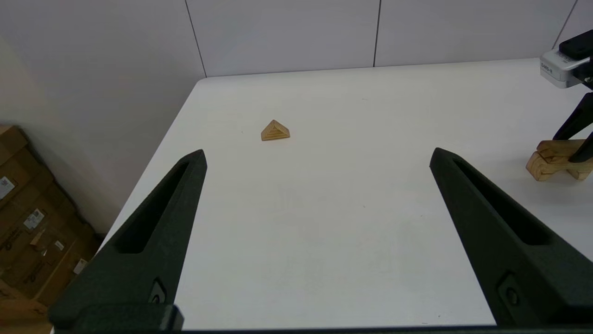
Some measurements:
1. Which is closer to the camera if you compare pixel (178, 198) and pixel (229, 212)?
pixel (178, 198)
2. Distance of pixel (370, 197) from the lens (cm)?
39.2 cm
3. Compared with pixel (431, 72), is pixel (50, 124) farther from the camera?
yes
4. Length of the straight line joining pixel (242, 51) and pixel (178, 198) (cm)?
66.0 cm
5. What distance is pixel (242, 51) from the camera at (cm)?
67.9 cm
6. What's the distance between pixel (431, 72) and pixel (211, 15) (cm)?
49.5 cm
